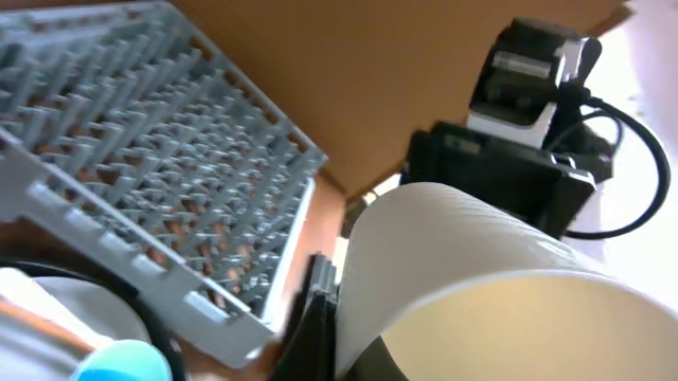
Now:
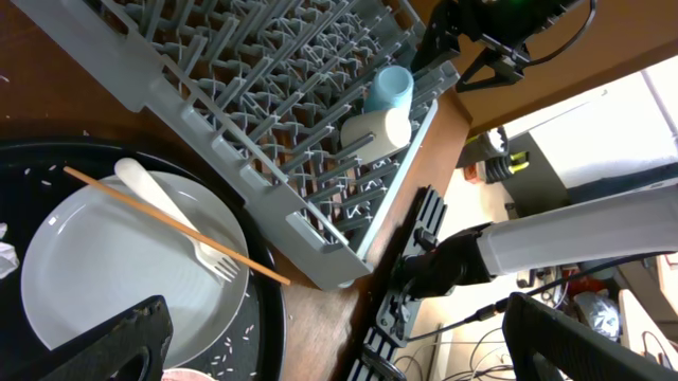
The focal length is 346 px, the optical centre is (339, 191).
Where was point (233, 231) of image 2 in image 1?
[129, 321]
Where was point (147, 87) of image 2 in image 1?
[25, 195]
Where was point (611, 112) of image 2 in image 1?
hidden
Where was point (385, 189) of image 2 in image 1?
[277, 258]
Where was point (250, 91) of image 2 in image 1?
[136, 189]
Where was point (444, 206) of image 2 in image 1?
[334, 268]
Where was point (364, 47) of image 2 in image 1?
[241, 141]
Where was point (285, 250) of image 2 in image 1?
[187, 333]
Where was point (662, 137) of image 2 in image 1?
hidden
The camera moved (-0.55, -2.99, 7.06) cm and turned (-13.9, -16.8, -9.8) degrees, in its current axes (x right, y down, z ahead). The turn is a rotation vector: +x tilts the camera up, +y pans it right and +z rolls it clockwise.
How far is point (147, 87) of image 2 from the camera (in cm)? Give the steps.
Match in image 1: (25, 195)
Lens distortion: small
Corrected for the turn = (25, 195) rotated by (13.9, 16.8, 9.8) degrees = (176, 78)
Parallax in x = 176 - 147 = 29 px
Pixels from centre = 176 - 339 = -163 px
Depth = (focal length · move right - pixels from centre · move ahead) / parallax = (346 · (-0.55) - (-163) · 7.06) / 29 = (-190.3 - (-1150.78)) / 29 = 960.48 / 29 = 33.1 cm
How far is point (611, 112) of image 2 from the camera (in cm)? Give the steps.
Match in image 1: hidden, so can't triangulate
Estimated depth ≈ 204.7 cm
